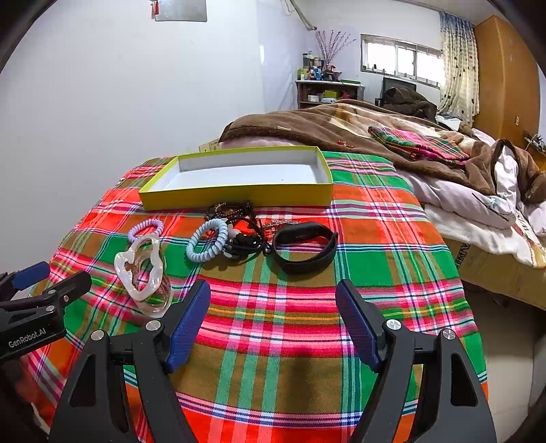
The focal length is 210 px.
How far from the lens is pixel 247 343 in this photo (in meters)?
0.137

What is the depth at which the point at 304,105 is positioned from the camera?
7.054ft

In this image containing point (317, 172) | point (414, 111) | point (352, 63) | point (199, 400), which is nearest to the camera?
point (199, 400)

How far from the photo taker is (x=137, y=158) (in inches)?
34.24

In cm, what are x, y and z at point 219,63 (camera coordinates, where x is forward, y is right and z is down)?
(105.2, -34.7, -111.2)

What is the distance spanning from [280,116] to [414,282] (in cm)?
63.5

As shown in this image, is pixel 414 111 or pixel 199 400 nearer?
pixel 199 400

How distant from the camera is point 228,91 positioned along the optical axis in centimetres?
123.2

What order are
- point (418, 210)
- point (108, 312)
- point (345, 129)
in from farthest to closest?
point (345, 129) → point (418, 210) → point (108, 312)

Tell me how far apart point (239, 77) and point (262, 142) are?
116.0 centimetres

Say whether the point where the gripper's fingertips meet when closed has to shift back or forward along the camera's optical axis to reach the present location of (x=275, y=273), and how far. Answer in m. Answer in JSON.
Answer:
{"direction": "forward", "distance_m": 0.060}

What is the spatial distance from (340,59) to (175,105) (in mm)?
2151

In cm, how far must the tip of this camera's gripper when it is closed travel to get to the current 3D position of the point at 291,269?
5.8

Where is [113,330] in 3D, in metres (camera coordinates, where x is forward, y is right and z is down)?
(0.136, -0.146, 0.094)

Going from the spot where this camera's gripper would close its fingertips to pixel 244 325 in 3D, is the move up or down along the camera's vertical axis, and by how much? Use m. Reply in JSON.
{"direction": "down", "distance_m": 0.038}

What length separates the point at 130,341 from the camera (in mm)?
61

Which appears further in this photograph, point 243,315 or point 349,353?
point 243,315

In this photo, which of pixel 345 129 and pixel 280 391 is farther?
pixel 345 129

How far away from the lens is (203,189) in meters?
0.257

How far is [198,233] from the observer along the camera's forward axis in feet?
0.732

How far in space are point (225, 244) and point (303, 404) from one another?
0.155 meters

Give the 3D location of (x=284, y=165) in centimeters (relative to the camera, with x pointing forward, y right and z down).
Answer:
(37.0, 2.3, -11.5)

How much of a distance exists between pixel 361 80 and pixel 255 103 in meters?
1.496

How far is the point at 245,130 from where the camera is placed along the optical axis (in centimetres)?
57.6

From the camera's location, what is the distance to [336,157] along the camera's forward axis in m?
0.399

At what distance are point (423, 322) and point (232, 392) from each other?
6.27 inches

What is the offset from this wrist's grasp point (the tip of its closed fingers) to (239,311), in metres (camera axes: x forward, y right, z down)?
(0.030, -0.027, 0.030)
